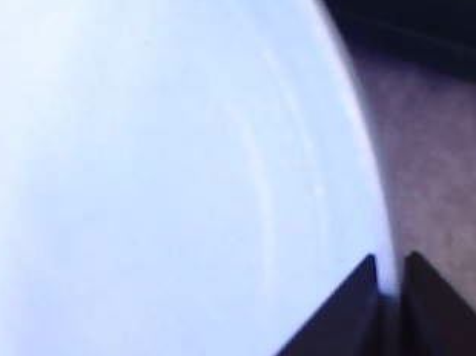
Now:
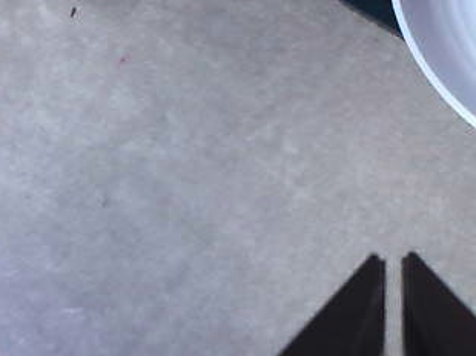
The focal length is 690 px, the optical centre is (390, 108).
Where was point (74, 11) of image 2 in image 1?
hidden
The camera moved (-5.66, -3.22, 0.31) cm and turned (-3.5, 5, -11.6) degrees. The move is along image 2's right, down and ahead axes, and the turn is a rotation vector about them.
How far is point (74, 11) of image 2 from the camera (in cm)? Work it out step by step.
In image 1: hidden, so can't triangulate
Depth ~ 36.1 cm
